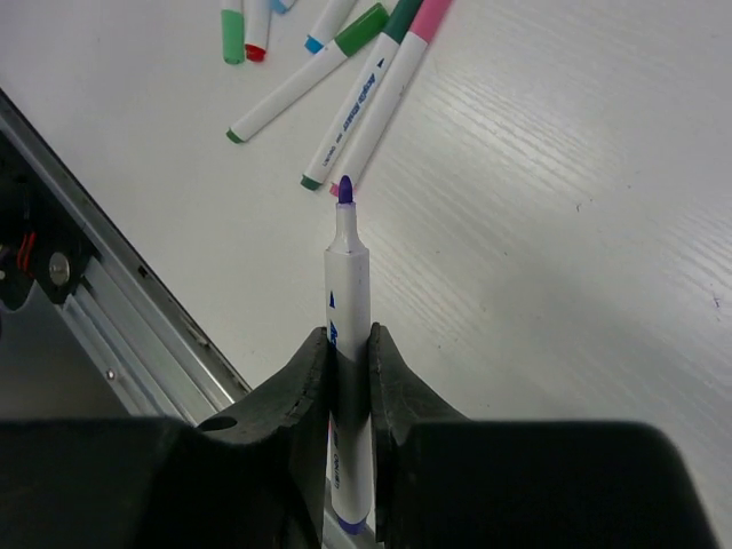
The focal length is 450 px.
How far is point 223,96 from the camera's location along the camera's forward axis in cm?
29.8

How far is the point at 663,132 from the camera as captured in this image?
0.605 ft

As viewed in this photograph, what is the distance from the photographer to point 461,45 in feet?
0.73

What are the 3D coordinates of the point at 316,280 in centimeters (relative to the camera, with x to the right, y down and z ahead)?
(-3.1, 0.2, 26.8)

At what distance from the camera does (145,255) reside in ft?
1.11

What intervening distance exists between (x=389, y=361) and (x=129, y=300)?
30.8cm

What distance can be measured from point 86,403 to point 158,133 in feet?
0.78

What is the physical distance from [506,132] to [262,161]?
0.492 ft

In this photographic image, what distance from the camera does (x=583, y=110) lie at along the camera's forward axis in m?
0.20

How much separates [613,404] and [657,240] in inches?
2.87

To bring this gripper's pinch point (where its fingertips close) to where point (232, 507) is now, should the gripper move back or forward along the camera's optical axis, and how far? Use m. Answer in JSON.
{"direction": "back", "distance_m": 0.101}

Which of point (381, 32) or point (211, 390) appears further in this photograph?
point (211, 390)

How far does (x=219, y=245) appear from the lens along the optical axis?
0.999 feet

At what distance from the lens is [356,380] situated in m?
0.12

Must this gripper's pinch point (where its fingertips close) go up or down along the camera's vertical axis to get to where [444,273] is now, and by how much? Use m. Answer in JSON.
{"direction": "up", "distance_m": 0.021}

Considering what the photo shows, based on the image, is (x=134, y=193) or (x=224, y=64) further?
(x=134, y=193)

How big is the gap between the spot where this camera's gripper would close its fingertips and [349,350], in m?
0.03

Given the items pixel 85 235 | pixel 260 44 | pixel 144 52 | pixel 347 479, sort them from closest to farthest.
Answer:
pixel 347 479
pixel 260 44
pixel 144 52
pixel 85 235

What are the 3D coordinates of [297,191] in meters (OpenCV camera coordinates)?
(-0.042, -0.052, 0.273)

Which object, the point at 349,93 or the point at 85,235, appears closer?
the point at 349,93

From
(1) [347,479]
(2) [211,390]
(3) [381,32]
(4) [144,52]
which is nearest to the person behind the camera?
(1) [347,479]

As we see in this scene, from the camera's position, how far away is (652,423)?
19.0 centimetres

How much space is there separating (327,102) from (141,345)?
230 millimetres

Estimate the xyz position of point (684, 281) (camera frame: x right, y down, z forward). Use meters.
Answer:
(0.130, 0.002, 0.183)

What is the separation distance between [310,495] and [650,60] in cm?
21.0

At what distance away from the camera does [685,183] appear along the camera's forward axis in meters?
0.18

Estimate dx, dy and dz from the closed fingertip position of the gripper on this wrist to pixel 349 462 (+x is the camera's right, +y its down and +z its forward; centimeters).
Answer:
(0.0, 3.4, -1.9)
